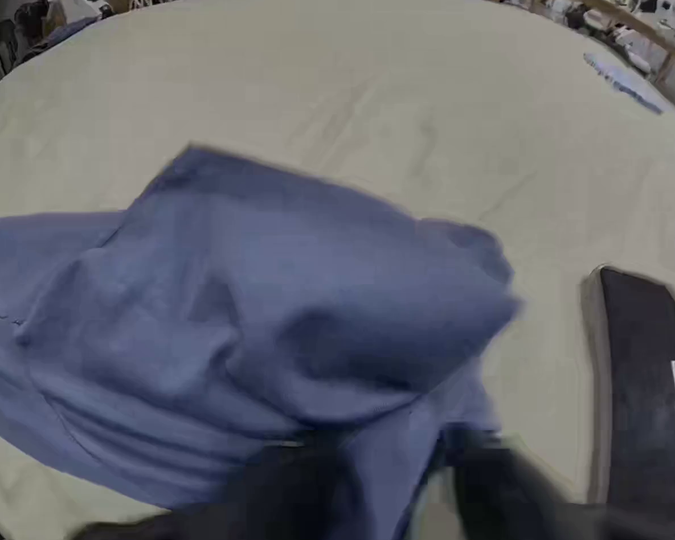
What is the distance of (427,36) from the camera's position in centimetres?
36.9

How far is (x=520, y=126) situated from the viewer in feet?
0.794

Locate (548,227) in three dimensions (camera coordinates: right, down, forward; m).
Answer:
(0.135, -0.029, 0.178)

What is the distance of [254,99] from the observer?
0.261m

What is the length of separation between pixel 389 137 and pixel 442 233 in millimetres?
103

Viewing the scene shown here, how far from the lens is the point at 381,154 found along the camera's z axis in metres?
0.213

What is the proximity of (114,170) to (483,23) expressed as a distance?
64.1 centimetres

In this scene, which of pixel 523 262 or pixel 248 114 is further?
pixel 248 114

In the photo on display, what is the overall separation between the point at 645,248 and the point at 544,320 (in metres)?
0.134

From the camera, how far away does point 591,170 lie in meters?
0.215

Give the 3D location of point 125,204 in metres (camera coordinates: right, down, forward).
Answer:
(-0.154, -0.047, 0.202)

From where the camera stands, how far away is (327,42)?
34.0 centimetres

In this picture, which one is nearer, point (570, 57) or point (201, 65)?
point (201, 65)

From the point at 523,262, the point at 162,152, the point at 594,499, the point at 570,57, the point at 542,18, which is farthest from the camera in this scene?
the point at 542,18

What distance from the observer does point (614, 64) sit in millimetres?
493

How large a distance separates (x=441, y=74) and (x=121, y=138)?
320 mm

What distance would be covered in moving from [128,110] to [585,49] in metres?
0.920

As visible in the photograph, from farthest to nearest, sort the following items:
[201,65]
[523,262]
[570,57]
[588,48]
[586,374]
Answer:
[588,48] → [570,57] → [201,65] → [523,262] → [586,374]

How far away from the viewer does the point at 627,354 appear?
120 mm

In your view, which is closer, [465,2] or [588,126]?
[588,126]

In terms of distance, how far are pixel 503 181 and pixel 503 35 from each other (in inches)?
17.80

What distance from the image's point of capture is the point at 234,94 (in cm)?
27.0

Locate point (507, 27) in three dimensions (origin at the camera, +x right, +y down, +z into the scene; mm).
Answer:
(322, -509, 479)
